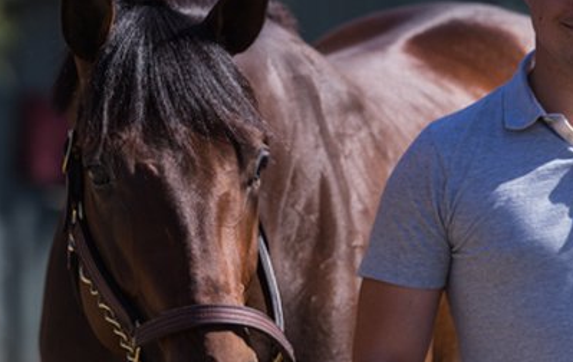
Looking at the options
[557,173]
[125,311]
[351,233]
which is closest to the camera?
[557,173]

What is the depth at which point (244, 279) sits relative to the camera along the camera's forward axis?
635 cm

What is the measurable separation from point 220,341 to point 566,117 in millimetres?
796

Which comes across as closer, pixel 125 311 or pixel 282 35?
pixel 125 311

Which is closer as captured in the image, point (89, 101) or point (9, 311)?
point (89, 101)

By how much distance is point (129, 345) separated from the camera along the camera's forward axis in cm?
633

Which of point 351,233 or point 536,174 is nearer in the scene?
point 536,174

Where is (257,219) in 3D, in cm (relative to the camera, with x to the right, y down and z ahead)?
(-6, 7, 663)

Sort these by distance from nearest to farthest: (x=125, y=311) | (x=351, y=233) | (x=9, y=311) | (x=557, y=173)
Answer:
(x=557, y=173) < (x=125, y=311) < (x=351, y=233) < (x=9, y=311)

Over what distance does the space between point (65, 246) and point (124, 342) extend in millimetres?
1084

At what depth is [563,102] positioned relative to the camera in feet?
17.9

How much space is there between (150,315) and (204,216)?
0.72 feet

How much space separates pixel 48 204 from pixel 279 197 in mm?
15328

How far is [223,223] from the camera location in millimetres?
6141

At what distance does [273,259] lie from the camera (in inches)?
285

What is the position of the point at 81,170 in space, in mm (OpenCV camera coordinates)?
(-398, -21, 6657)

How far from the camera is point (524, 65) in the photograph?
5686 mm

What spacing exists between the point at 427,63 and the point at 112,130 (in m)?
3.84

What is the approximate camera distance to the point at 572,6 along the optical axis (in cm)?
531

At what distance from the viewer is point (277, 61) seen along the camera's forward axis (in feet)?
25.7

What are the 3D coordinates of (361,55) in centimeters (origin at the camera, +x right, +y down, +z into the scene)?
(21, -36, 978)

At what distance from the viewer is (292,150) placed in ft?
24.7

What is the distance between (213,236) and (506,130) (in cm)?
80
